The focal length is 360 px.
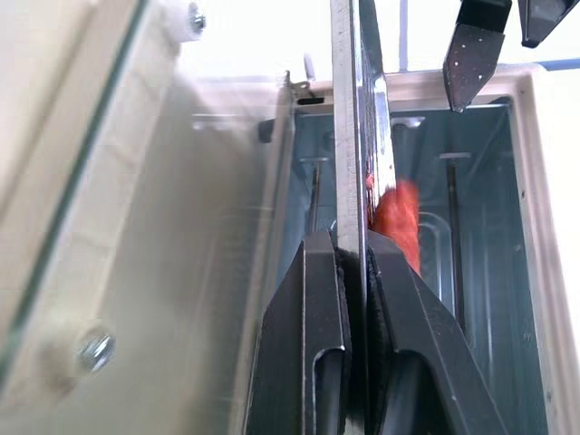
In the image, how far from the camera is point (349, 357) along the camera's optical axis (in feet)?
0.190

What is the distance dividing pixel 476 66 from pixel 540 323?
0.132m

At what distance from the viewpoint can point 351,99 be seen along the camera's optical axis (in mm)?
84

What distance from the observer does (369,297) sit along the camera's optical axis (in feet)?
0.225

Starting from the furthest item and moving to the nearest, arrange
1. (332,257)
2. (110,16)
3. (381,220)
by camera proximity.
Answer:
(110,16), (381,220), (332,257)

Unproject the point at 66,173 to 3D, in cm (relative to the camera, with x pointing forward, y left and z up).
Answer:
(13.6, 8.4, 1.7)

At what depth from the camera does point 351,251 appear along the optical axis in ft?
0.246

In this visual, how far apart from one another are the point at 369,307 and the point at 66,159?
128 millimetres

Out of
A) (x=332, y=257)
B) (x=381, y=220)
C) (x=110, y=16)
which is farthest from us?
(x=110, y=16)

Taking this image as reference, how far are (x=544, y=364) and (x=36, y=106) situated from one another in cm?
22.8

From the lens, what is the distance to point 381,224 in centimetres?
11.2

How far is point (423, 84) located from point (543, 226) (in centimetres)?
11.0

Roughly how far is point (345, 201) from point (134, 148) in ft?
0.440

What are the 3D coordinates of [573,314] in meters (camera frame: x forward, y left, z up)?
(0.148, -0.120, -0.041)

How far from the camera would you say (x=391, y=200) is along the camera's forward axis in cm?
11.8

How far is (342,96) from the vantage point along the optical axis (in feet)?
0.282

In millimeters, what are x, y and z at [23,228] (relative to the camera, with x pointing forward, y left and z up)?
(118, 88, -4)

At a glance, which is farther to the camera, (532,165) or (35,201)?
(532,165)

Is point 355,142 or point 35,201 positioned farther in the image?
point 35,201

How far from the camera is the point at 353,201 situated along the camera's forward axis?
79 millimetres

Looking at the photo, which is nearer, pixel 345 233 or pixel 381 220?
pixel 345 233

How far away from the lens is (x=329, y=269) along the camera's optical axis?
69mm

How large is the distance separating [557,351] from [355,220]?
0.442 ft
